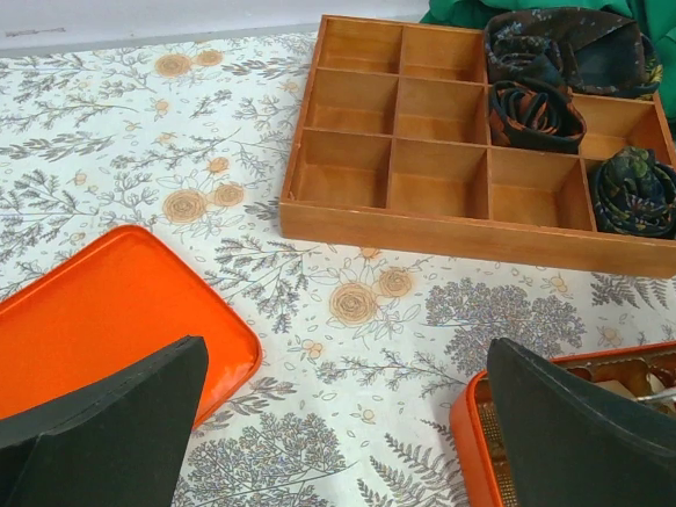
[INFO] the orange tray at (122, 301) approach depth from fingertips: 166 mm
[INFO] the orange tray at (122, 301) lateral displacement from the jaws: left by 186 mm
